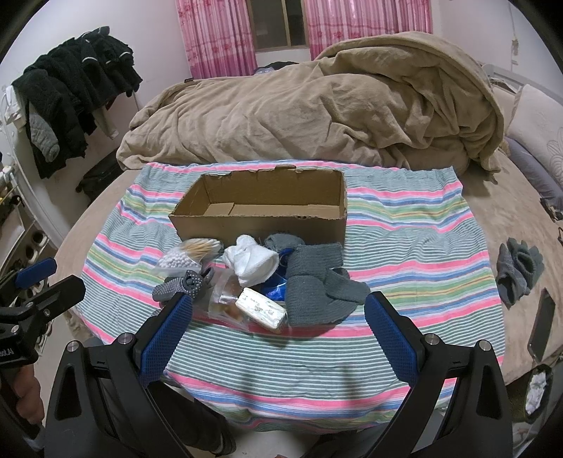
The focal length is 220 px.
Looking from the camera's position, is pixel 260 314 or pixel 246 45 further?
pixel 246 45

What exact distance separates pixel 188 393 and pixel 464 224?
0.511 m

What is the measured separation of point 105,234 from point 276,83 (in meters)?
0.621

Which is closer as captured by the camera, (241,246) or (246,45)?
(241,246)

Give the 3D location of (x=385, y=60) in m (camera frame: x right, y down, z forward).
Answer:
(0.229, -0.363, 0.310)

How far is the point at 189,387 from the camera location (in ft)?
0.631

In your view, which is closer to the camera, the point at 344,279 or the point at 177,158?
the point at 344,279

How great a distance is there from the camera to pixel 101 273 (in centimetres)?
32.1

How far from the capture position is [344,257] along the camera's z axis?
294mm

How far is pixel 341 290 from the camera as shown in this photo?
24.4 centimetres

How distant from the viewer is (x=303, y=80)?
0.533 m

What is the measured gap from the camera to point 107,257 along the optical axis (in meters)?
0.343

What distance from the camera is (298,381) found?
7.69 inches

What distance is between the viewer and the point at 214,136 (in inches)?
20.65

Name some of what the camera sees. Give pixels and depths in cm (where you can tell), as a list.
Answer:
- crumpled tan duvet (316,112): 41.0 cm
- phone (541,327)
- empty open cardboard box (260,208): 38.8 cm
- striped cloth (404,254): 27.4 cm
- wrapped white bar (260,308): 19.2 cm

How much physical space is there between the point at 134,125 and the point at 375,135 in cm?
81.6

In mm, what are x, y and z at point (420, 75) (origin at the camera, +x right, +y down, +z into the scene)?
(299, -327, 293)

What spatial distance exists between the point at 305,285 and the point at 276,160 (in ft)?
1.153
